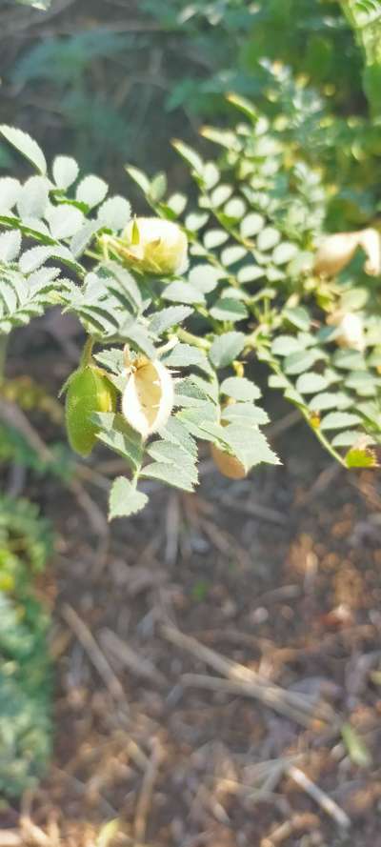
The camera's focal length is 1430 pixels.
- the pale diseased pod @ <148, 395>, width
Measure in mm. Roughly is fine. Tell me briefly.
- Around 14 millimeters across.
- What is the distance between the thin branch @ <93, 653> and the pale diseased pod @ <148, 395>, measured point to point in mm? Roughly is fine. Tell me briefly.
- ~264 millimeters
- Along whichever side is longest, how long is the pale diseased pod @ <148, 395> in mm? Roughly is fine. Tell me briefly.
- 22 millimeters.
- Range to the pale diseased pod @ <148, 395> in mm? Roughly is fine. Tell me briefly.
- It's roughly 407 millimeters from the lens.
